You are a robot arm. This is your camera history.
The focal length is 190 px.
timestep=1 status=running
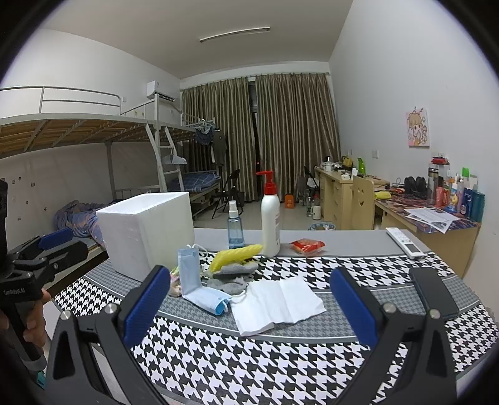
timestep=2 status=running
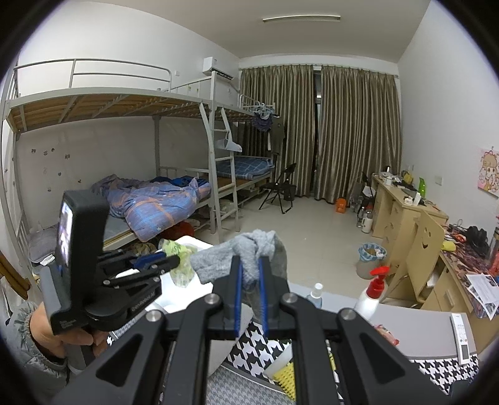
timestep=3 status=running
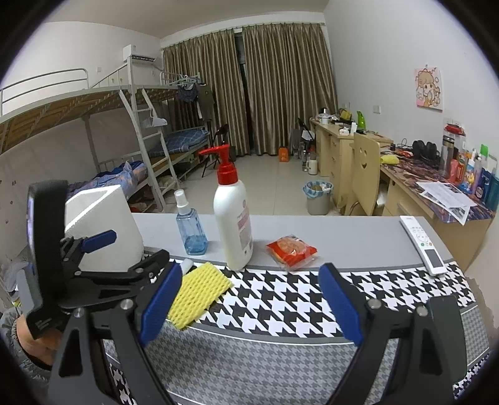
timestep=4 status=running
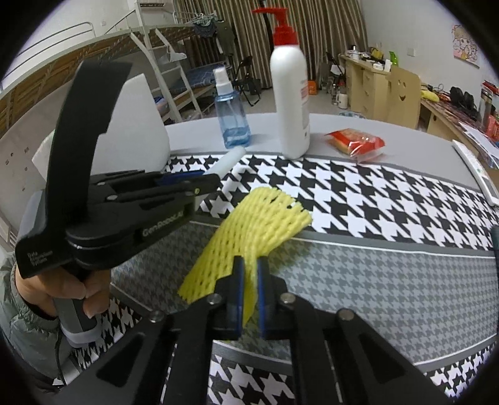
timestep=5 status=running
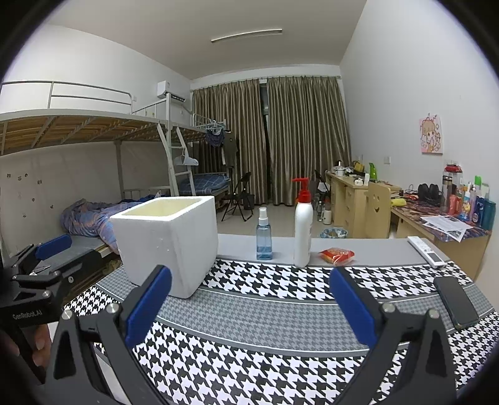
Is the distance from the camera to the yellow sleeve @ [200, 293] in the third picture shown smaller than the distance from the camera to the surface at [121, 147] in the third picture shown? Yes
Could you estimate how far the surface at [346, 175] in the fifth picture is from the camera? That's 2549 millimeters.
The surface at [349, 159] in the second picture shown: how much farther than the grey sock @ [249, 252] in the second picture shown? Just about 3018 millimeters.
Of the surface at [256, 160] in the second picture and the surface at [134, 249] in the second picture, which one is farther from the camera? the surface at [256, 160] in the second picture
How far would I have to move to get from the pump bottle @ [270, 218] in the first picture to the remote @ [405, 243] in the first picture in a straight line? That's roughly 386 millimeters.
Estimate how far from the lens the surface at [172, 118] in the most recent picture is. It's 3316 millimeters away.
